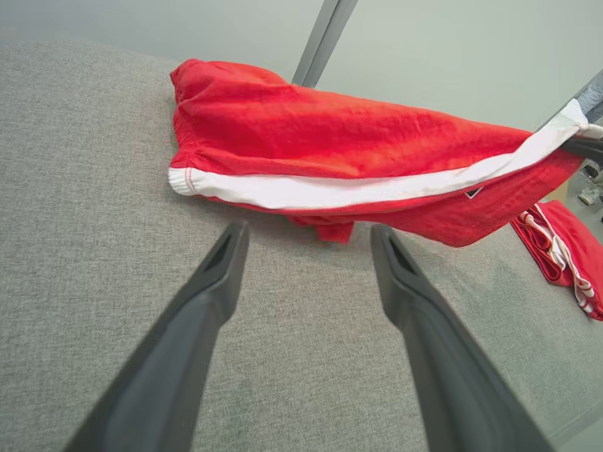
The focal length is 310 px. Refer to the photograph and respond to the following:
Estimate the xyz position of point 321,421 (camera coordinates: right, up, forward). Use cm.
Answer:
(1.2, -11.7, 18.5)

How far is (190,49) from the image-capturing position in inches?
21.94

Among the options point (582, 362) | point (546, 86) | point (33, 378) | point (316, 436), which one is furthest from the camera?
point (546, 86)

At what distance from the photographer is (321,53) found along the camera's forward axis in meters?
0.652

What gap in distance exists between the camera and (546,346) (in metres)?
0.312

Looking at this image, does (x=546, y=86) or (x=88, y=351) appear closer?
(x=88, y=351)

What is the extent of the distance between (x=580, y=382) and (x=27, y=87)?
1.911 feet

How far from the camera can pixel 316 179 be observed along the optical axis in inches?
8.77

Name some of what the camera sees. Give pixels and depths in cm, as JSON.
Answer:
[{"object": "folded red cloth", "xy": [586, 260], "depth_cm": 40.7}]

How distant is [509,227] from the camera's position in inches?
16.23

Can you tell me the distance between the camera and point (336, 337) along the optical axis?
216 mm

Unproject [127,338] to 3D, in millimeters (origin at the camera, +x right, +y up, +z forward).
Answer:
(-93, -60, 163)

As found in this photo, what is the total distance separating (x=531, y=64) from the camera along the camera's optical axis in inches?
32.21

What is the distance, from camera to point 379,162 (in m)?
0.222

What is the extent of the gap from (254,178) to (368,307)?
131mm

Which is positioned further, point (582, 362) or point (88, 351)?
point (582, 362)

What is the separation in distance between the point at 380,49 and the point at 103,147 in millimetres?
659

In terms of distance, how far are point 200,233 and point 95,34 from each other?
0.494 m
